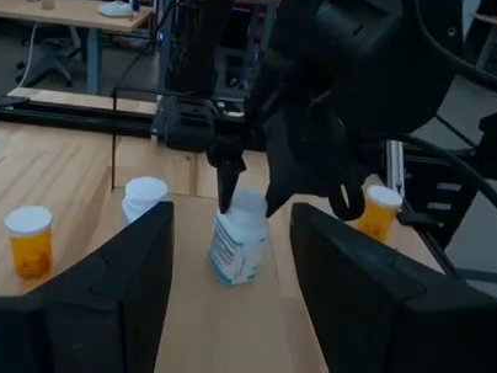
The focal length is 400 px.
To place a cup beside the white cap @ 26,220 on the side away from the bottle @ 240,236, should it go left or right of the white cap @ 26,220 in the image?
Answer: Left
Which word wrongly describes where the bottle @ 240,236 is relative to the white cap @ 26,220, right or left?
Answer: Left
